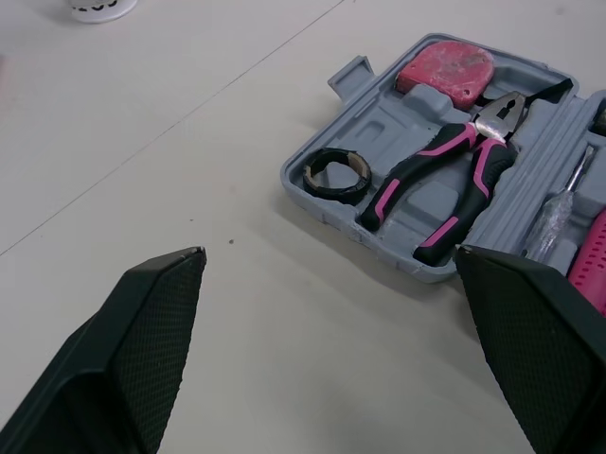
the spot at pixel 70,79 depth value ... 13.9 in
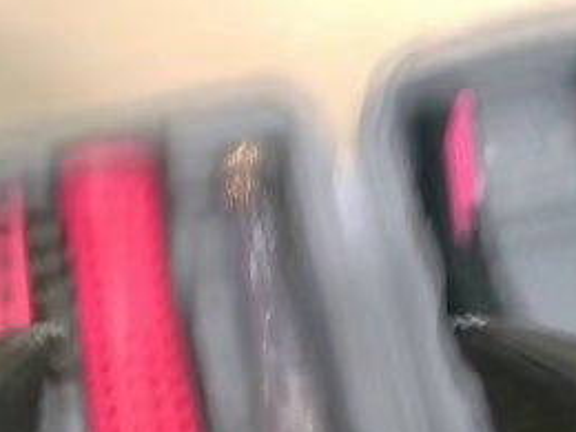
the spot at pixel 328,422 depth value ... 6.8 in
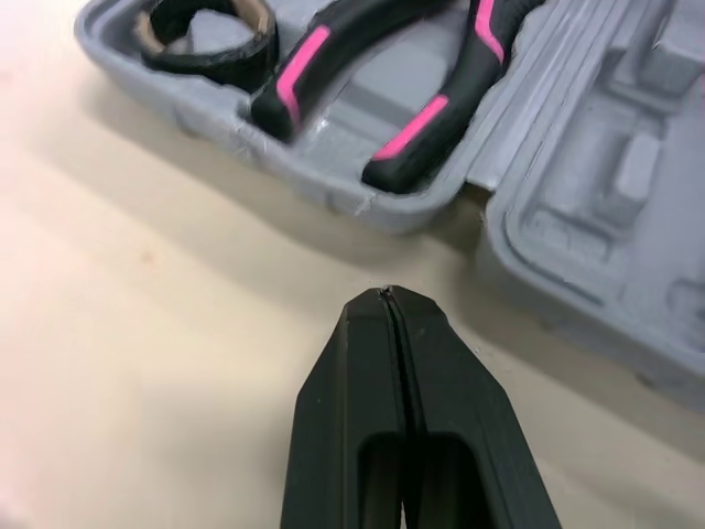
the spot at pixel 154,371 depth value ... 3.9 in
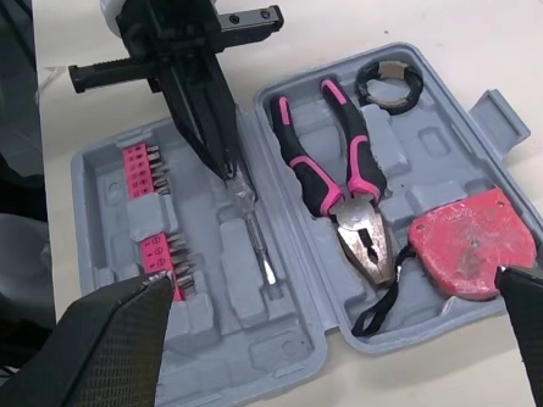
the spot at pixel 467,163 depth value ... 11.0 in
